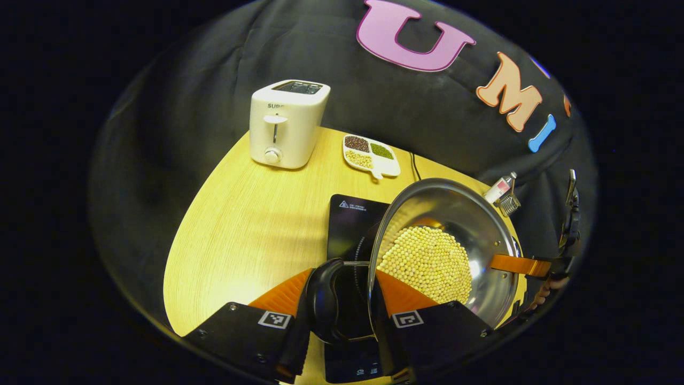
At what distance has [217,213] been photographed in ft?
0.72

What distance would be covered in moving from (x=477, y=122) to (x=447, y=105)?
14.5 cm

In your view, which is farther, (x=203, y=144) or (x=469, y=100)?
(x=203, y=144)

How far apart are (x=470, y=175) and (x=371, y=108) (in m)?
0.54

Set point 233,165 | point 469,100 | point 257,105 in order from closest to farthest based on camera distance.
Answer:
point 257,105 → point 233,165 → point 469,100

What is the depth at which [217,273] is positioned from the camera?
0.521 feet

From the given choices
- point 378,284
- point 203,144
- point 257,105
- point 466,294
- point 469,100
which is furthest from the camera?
point 203,144

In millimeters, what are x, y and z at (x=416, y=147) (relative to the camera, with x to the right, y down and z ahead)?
(252, -191, 530)

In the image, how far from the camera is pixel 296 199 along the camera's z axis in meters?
0.29

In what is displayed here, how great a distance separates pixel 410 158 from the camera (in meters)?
0.52

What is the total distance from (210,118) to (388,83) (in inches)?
23.03

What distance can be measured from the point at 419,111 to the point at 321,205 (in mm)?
424

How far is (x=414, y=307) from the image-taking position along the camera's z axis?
71 mm

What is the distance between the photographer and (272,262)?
0.20 meters

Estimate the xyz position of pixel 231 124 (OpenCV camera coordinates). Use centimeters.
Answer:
(-37.6, -27.8, 43.8)

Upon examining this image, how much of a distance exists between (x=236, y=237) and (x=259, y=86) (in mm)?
479

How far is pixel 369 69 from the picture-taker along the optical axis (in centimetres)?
32.9

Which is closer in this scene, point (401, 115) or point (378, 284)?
point (378, 284)

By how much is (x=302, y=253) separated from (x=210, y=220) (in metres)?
0.16

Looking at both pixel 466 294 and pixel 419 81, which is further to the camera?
pixel 419 81

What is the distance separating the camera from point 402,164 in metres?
0.47

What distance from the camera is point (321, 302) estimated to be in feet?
0.29

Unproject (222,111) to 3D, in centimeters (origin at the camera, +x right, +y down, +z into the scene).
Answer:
(-39.8, -32.0, 39.1)
